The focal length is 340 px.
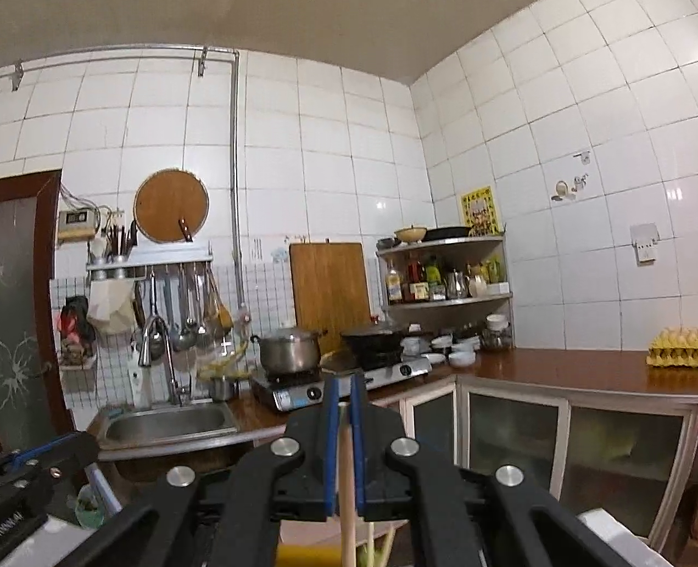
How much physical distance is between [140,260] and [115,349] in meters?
0.42

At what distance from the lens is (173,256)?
1.35 metres

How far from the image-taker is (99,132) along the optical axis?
48.70 inches

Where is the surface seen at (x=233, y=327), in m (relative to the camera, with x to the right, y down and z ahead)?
(-0.528, 0.199, 1.474)

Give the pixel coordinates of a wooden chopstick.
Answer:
(348, 536)

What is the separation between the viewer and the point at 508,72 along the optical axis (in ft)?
5.14

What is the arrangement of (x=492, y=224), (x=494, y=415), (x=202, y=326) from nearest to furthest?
1. (x=494, y=415)
2. (x=202, y=326)
3. (x=492, y=224)

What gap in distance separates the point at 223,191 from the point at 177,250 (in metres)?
0.39

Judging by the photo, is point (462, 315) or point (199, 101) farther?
point (462, 315)

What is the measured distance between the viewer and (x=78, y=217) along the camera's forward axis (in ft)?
3.79

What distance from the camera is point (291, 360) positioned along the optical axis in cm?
125.4

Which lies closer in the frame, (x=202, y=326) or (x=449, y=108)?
(x=202, y=326)

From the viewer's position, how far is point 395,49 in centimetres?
186.0

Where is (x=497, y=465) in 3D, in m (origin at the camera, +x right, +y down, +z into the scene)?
(0.669, 0.806, 1.252)

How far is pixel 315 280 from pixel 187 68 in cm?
145.5

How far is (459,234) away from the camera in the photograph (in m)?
1.79

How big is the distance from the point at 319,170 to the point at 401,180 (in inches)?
23.46

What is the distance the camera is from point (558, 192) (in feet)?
4.80
